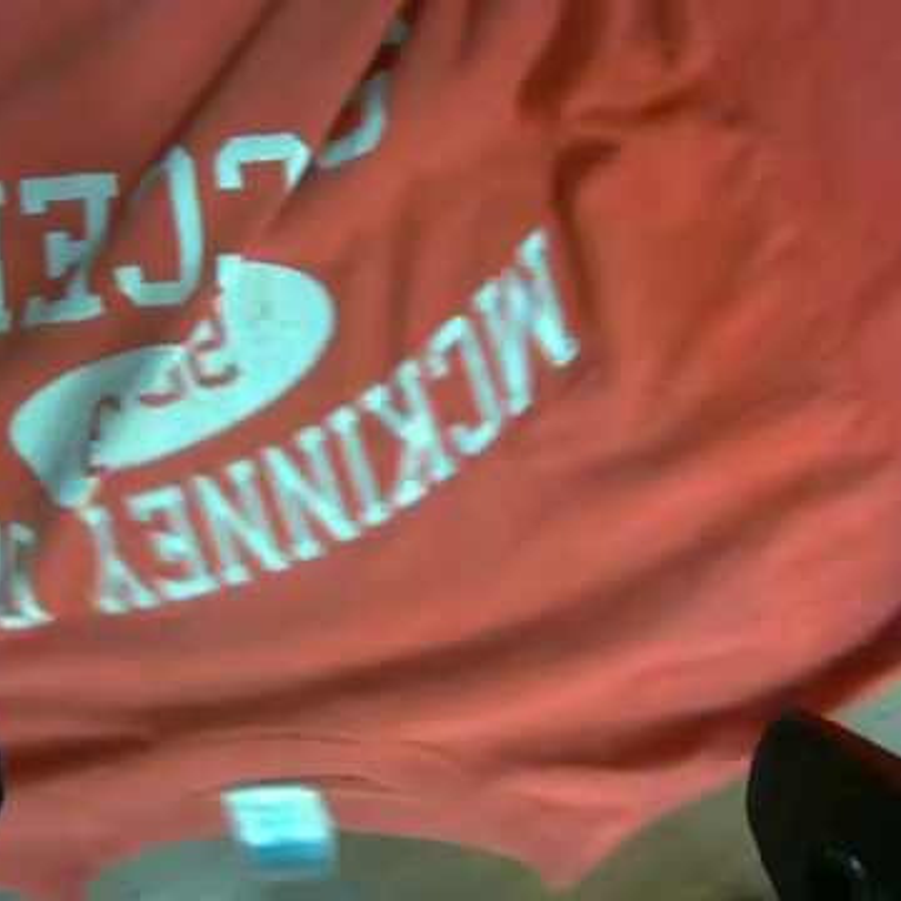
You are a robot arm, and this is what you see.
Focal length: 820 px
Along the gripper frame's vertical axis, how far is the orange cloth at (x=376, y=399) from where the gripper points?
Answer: 2.8 cm down.
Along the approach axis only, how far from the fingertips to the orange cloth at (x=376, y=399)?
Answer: About 18.5 cm.
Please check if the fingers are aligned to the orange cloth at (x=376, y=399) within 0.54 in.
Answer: No.
